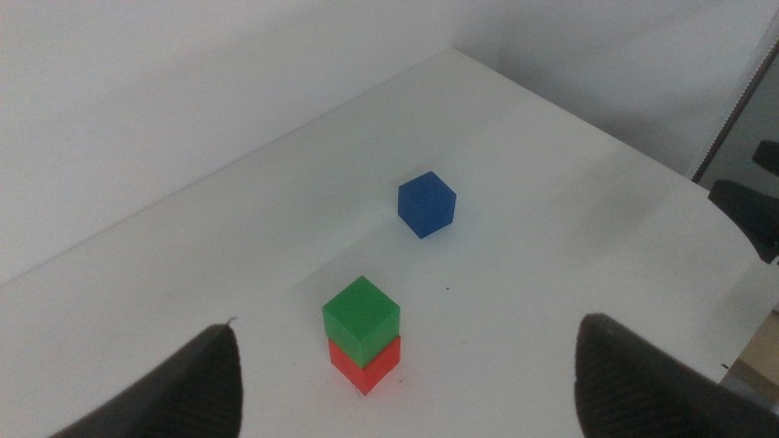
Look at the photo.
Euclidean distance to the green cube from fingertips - 363 mm.
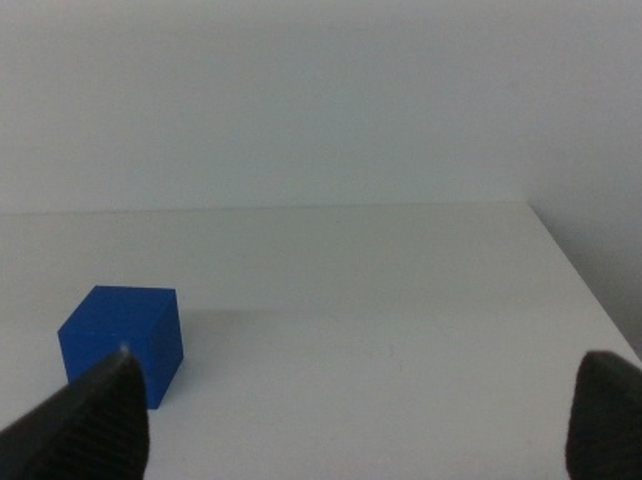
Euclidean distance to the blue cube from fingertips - 300 mm.
